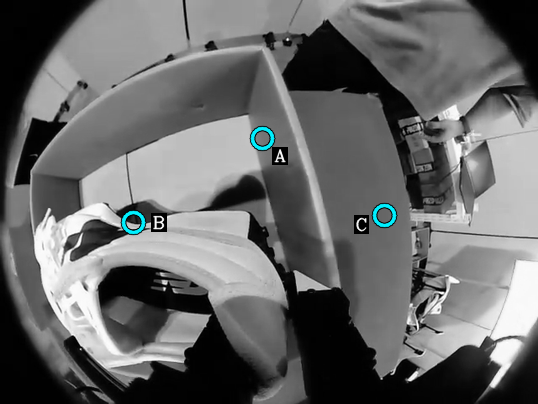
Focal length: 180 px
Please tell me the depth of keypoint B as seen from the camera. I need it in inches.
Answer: The camera is 7.9 inches from keypoint B.
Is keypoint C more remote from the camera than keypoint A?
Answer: Yes
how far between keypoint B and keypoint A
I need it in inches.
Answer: 9.0 inches
